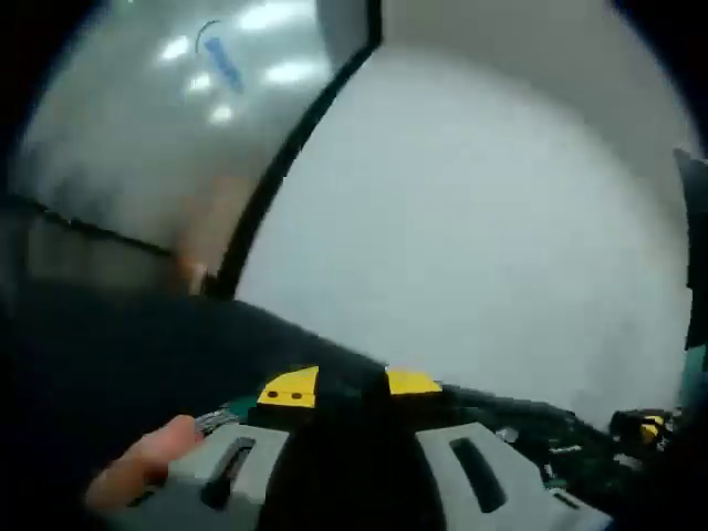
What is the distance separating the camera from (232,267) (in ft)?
2.243

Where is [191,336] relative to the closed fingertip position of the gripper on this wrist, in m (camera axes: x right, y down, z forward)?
(-0.244, 0.057, 0.146)

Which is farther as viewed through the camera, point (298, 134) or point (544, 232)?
point (298, 134)

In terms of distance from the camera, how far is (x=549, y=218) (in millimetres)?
628

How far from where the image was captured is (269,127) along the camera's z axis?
59.4 cm

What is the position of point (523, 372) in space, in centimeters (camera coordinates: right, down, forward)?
(54.3, 35.4, 56.2)

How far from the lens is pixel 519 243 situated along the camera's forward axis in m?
0.630

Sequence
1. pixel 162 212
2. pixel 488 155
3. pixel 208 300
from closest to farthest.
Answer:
pixel 162 212
pixel 208 300
pixel 488 155

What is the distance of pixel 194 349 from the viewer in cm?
24.2

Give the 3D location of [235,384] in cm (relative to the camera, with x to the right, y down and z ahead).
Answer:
(-14.2, 13.9, 21.7)

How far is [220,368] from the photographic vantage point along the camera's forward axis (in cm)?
23.4

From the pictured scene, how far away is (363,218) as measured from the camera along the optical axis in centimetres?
69.9

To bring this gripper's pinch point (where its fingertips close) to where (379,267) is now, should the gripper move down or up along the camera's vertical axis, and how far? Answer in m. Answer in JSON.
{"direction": "up", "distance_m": 0.042}

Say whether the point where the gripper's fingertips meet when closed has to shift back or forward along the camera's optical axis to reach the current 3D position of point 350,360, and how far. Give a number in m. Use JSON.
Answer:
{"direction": "forward", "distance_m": 0.393}

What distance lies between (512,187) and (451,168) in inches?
9.42

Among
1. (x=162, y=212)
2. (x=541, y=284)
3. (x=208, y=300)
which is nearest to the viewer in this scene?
(x=162, y=212)

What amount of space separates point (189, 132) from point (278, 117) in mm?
335

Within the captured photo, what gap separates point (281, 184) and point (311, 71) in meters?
0.446

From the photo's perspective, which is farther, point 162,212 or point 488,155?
point 488,155

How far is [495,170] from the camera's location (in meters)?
0.682

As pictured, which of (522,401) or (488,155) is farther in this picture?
(488,155)

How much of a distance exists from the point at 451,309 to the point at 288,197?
2.058 feet

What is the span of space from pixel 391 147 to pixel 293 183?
1.177 ft

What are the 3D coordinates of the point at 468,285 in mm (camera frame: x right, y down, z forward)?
(325, 64, 632)

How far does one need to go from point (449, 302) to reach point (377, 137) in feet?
1.993

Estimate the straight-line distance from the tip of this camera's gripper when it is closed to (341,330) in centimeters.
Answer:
54.9

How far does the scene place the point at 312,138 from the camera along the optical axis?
777mm
